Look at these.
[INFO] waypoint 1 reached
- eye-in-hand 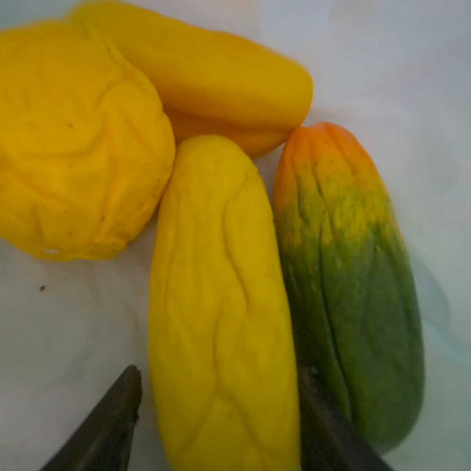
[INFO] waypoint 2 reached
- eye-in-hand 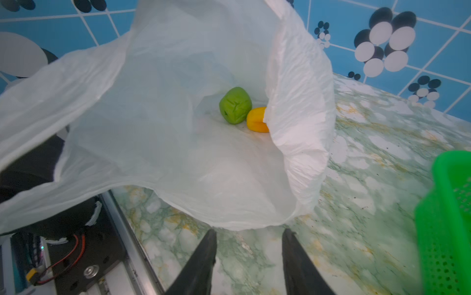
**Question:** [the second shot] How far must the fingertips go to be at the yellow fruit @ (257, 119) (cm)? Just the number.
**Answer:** 28.9

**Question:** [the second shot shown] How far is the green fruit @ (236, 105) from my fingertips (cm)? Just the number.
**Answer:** 29.7

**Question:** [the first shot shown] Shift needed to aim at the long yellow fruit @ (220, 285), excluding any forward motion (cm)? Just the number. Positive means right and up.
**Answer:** (+0.3, +4.0)

